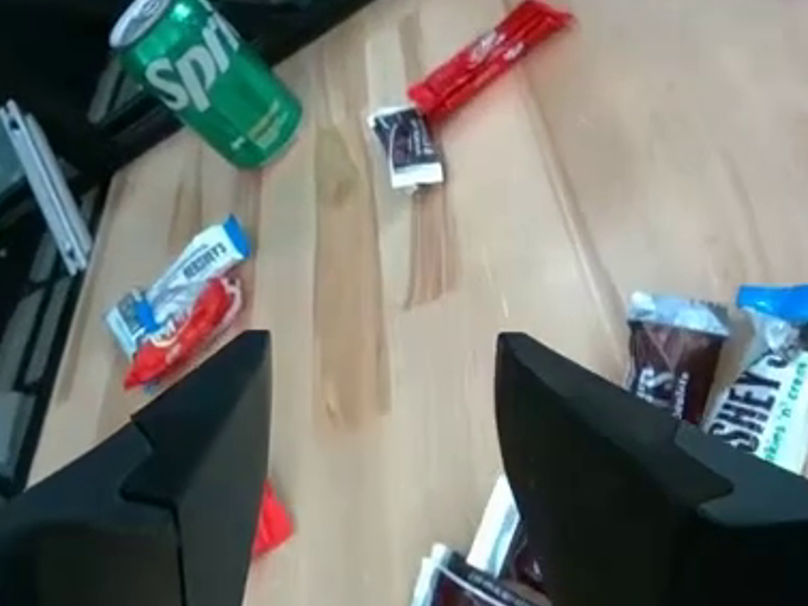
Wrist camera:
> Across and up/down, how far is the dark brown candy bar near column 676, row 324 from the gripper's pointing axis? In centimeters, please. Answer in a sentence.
It's 10.2 cm to the right and 4.6 cm down in the gripper's frame.
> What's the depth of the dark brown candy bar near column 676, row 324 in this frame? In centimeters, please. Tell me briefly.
Maybe 22.8 cm.
